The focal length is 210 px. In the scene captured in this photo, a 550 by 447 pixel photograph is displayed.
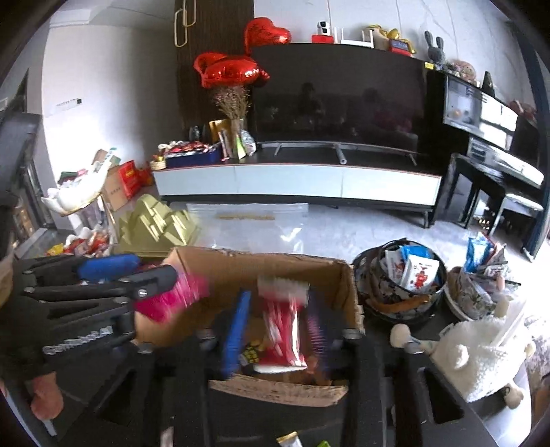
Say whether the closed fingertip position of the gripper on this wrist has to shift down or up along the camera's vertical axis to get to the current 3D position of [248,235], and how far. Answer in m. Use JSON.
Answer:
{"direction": "up", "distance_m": 0.039}

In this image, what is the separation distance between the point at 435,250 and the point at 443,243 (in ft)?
0.455

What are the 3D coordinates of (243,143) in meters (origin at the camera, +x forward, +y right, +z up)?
(1.301, -0.228, 0.616)

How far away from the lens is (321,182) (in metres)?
1.208

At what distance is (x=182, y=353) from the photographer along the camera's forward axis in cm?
6.2

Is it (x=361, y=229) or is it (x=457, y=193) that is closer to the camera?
(x=361, y=229)

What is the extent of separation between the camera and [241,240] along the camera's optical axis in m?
0.355

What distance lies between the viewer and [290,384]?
0.132 metres

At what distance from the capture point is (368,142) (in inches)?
50.02

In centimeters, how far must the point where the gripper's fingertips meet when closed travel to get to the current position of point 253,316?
22.8

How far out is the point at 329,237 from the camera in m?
1.214

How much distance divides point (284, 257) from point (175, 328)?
19.8 cm

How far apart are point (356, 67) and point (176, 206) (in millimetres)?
1627

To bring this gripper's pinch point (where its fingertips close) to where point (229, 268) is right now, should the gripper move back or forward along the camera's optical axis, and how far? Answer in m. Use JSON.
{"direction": "forward", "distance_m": 0.149}

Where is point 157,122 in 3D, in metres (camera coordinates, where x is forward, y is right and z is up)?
(2.361, -1.724, 1.631)

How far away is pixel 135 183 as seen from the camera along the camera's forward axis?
6.699 ft

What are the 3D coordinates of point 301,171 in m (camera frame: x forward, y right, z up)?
(1.184, 0.136, 0.378)

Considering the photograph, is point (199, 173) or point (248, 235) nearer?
point (248, 235)

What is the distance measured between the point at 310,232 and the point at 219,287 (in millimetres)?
1001

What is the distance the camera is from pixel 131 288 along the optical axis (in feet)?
0.307

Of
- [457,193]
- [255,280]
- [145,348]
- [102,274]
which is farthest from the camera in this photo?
[457,193]

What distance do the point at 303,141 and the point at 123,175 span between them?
6.392 feet

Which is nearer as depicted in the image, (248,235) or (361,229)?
(248,235)

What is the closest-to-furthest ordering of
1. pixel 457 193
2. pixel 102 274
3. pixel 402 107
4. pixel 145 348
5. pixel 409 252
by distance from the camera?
1. pixel 145 348
2. pixel 102 274
3. pixel 409 252
4. pixel 402 107
5. pixel 457 193

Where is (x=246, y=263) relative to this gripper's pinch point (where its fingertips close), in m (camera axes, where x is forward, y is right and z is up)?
(0.139, -0.041, 0.002)

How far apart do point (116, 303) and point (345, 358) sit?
10.1 centimetres

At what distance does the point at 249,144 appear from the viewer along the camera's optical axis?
1.331m
